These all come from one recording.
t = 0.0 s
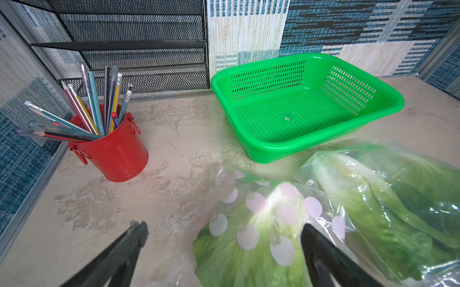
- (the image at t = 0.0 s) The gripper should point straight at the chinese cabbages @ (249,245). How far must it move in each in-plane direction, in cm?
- Right by 2.9 centimetres, down by 8.9 centimetres
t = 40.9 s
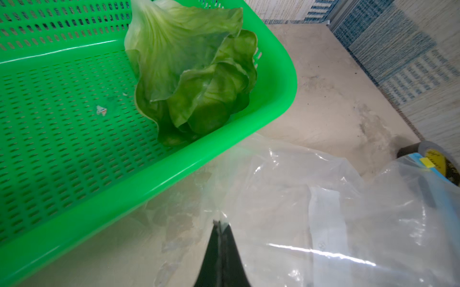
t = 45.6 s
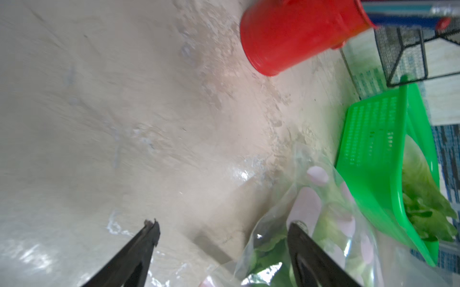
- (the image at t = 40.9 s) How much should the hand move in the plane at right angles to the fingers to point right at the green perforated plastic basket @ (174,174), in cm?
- Left by 2.9 centimetres, up by 2.7 centimetres
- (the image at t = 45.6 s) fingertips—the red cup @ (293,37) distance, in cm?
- Roughly 17.8 centimetres
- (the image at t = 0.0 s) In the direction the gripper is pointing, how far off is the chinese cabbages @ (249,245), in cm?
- Roughly 4.5 centimetres
